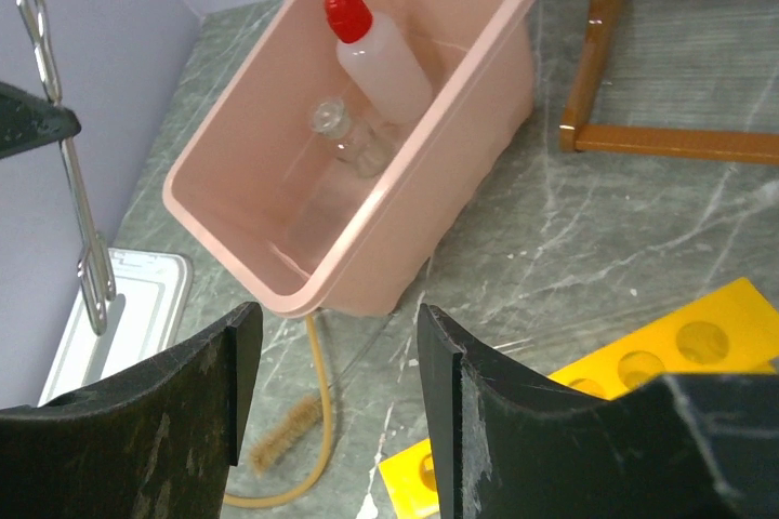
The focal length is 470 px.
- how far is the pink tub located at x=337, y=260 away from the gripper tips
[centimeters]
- Approx. 14.8cm
